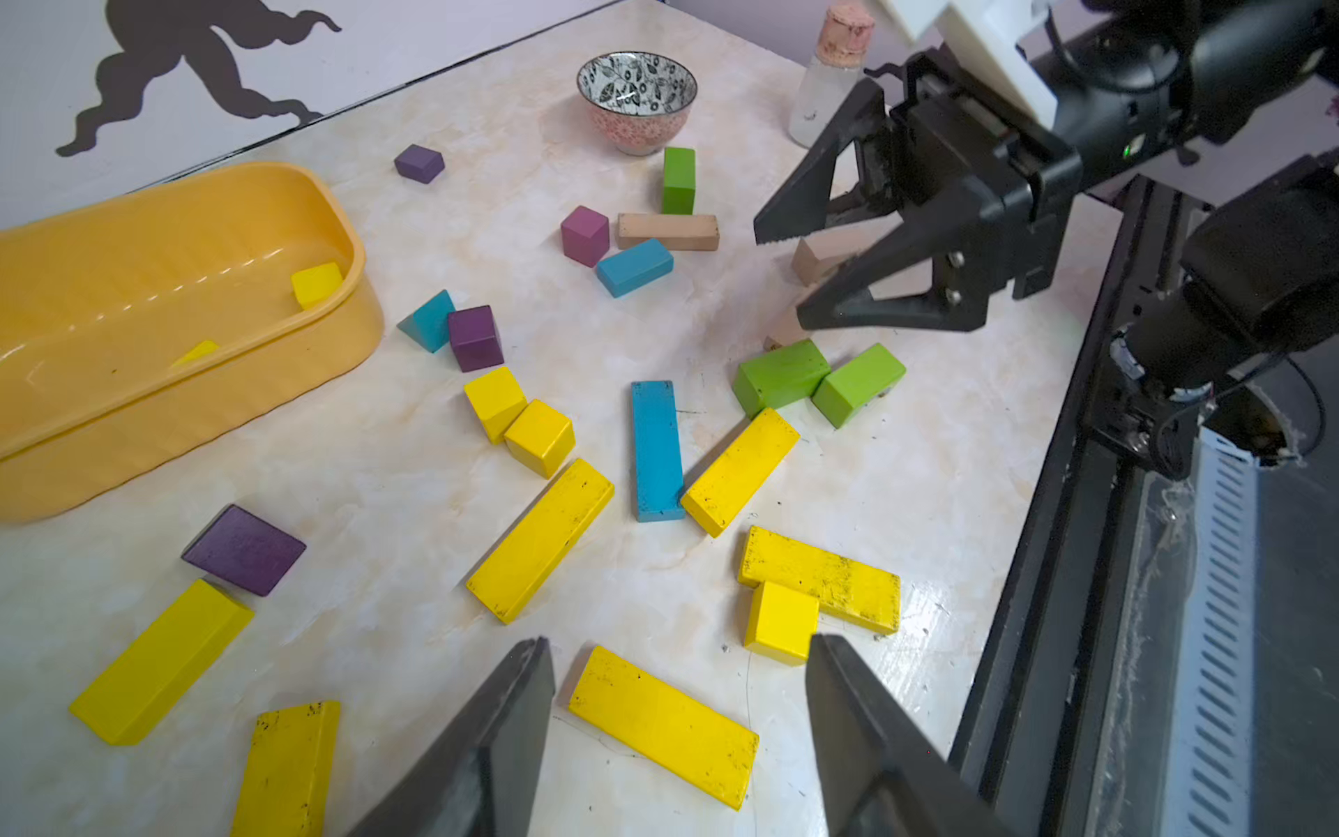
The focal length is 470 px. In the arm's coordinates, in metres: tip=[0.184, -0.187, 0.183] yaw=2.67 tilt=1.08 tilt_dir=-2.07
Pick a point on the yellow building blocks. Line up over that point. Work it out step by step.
Yellow building blocks: pixel (664, 724)
Spot straight below the gripper: (655, 712)
Gap right in the picture ≈ 0.005 m
Gap up in the picture ≈ -0.005 m
Picture right, in the arm's axes = (cos(yaw), sin(yaw)) = (cos(2.67), sin(2.67)) = (-0.891, 0.454)
Picture up, in the arm's axes = (-sin(yaw), cos(yaw)) = (-0.454, -0.891)
Move = gap right × picture right + gap up × picture up = 0.005 × (-0.891, 0.454) + (-0.005) × (-0.454, -0.891) = (-0.002, 0.007) m
Target = tip + move = (0.184, -0.187) + (-0.002, 0.007) = (0.182, -0.180) m
Length of the move = √((-0.002)² + 0.007²) = 0.007 m
Lined up already (within 0.02 m)? 0.007 < 0.02, so yes
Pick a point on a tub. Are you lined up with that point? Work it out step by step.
Tub: pixel (180, 406)
Spot straight below the gripper: (655, 712)
Gap right in the picture ≈ -0.265 m
Gap up in the picture ≈ 0.130 m
Picture right, in the arm's axes = (cos(yaw), sin(yaw)) = (cos(2.67), sin(2.67)) = (-0.891, 0.454)
Picture up, in the arm's axes = (-sin(yaw), cos(yaw)) = (-0.454, -0.891)
Move = gap right × picture right + gap up × picture up = -0.265 × (-0.891, 0.454) + 0.130 × (-0.454, -0.891) = (0.177, -0.236) m
Target = tip + move = (0.184, -0.187) + (0.177, -0.236) = (0.361, -0.423) m
Length of the move = √(0.177² + (-0.236)²) = 0.295 m
Lined up (within 0.02 m)? 0.295 ≥ 0.02, so no
